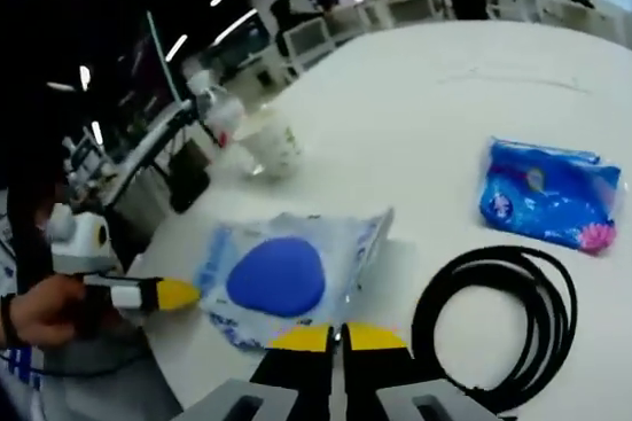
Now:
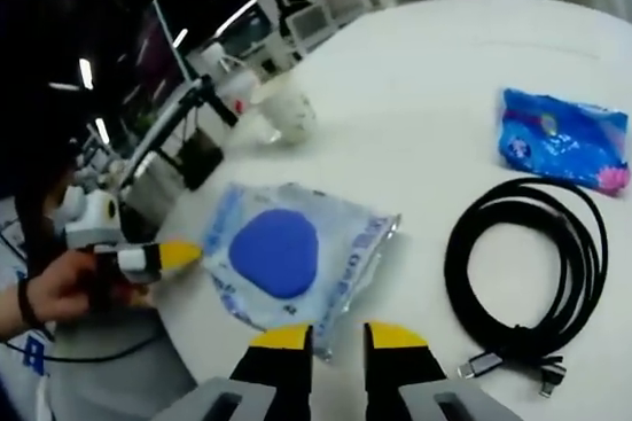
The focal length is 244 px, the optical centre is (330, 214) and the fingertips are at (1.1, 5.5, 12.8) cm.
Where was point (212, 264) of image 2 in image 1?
[209, 302]
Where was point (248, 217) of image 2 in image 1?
[242, 252]
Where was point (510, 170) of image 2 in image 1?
[489, 229]
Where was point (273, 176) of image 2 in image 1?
[258, 212]
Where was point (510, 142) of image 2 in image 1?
[493, 200]
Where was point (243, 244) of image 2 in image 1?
[241, 277]
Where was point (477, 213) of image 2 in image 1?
[450, 276]
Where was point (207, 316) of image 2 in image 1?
[206, 351]
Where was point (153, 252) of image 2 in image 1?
[149, 290]
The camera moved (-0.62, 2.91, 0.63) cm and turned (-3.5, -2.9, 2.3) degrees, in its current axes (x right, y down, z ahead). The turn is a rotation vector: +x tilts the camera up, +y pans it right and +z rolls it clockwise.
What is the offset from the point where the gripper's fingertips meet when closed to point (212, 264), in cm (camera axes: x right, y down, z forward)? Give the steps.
Same point in image 1: (209, 302)
Lens distortion: too large to triangulate
Depth: about 23.1 cm
Right of the camera: about -12.3 cm
Down from the camera: about 5.2 cm
Offset = (right, down, depth) - fingertips = (-12.3, 5.2, 23.1) - (1.1, 5.5, 12.8) = (-13.4, -0.3, 10.3) cm
Between the fingers? no
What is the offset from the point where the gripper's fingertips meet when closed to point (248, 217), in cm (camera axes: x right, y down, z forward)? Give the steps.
Same point in image 1: (242, 252)
Lens distortion: too large to triangulate
Depth: about 23.7 cm
Right of the camera: about -8.3 cm
Down from the camera: about 0.3 cm
Offset = (right, down, depth) - fingertips = (-8.3, 0.3, 23.7) - (1.1, 5.5, 12.8) = (-9.4, -5.2, 10.9) cm
Between the fingers? no
